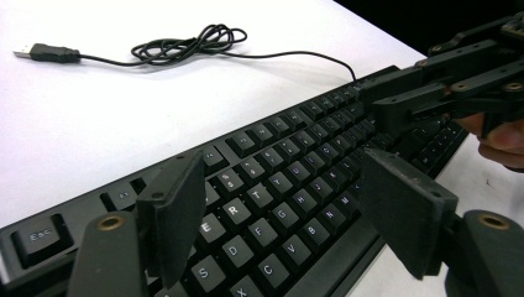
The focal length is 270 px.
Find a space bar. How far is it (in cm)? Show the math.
Position in the image: (320, 280)
Endpoints: (324, 255), (345, 276)
Apparent size = sqrt((345 - 324)^2 + (276 - 255)^2) = 30 px
True size ≈ 1.6 cm
Depth = focal length * true size / apparent size = 270 * 1.6 / 30 = 14.4 cm
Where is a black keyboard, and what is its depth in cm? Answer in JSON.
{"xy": [288, 243], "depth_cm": 15.4}
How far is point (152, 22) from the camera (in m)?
0.314
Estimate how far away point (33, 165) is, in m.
0.165
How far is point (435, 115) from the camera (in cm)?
16.5
